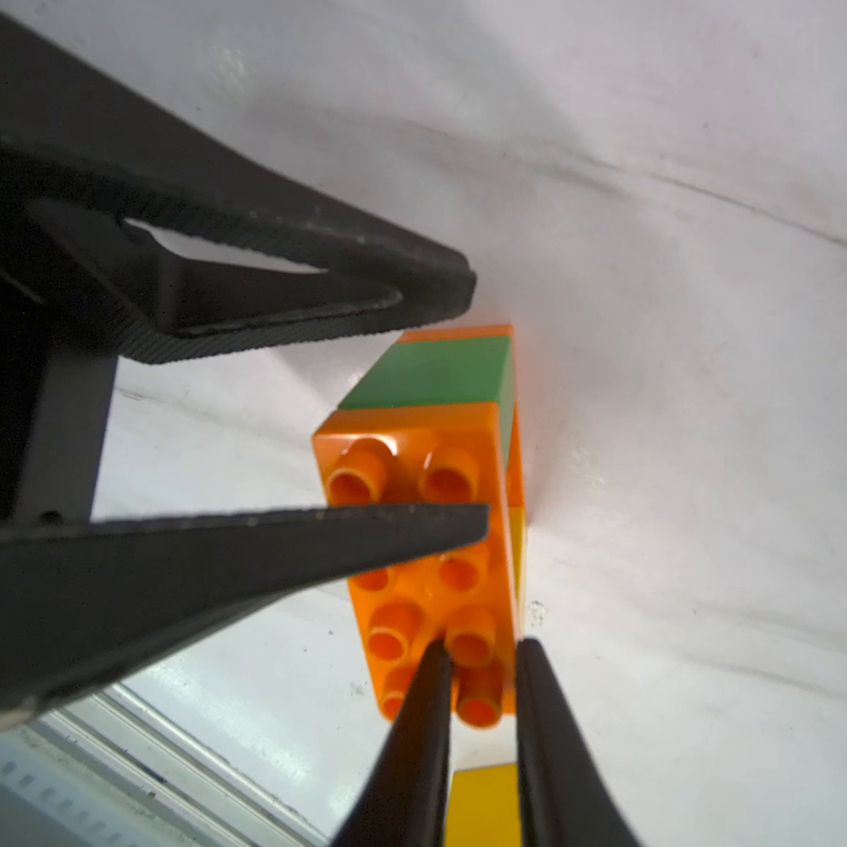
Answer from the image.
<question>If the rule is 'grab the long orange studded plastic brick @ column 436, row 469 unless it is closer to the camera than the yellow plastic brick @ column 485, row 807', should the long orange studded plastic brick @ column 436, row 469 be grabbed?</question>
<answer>no</answer>
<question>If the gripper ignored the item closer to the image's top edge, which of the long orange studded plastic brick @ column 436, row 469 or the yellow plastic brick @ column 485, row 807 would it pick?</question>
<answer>the yellow plastic brick</answer>
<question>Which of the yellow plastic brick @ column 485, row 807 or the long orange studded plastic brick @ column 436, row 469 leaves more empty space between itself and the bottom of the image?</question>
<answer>the long orange studded plastic brick</answer>
